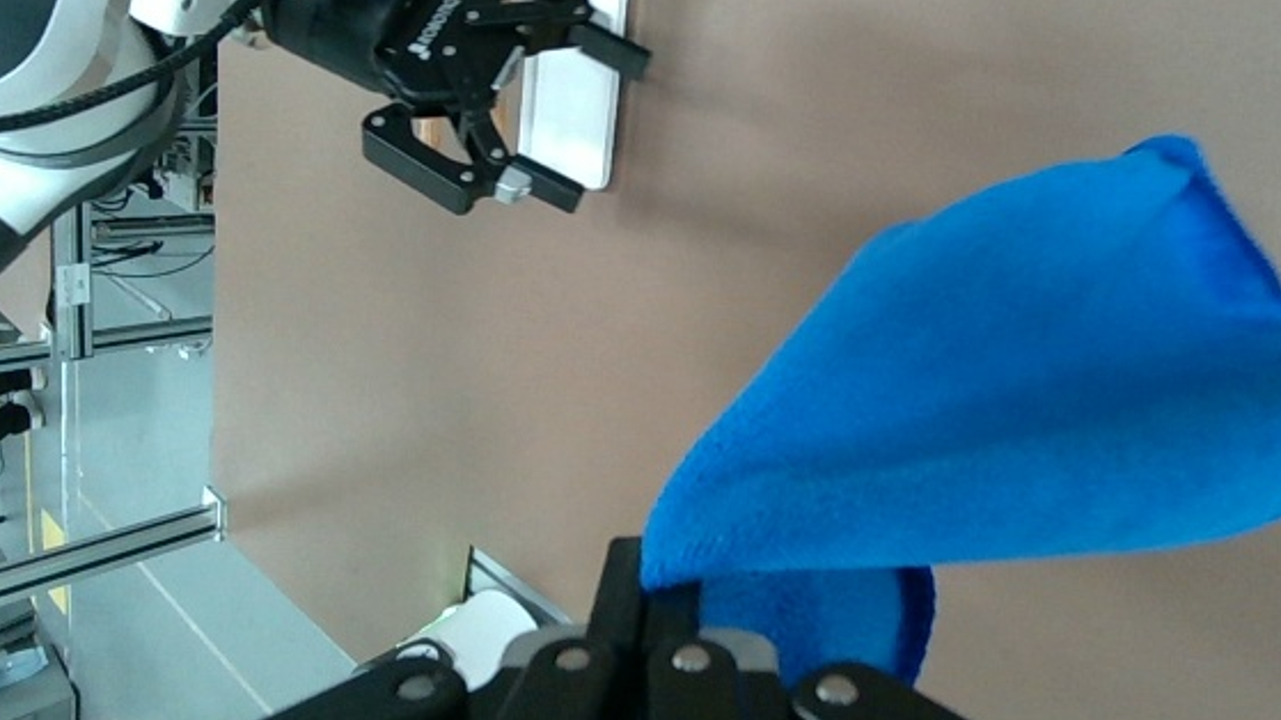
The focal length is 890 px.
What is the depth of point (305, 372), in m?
1.09
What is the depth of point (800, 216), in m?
0.63
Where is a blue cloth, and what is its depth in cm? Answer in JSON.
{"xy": [1066, 363], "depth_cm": 18.1}
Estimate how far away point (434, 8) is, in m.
0.44
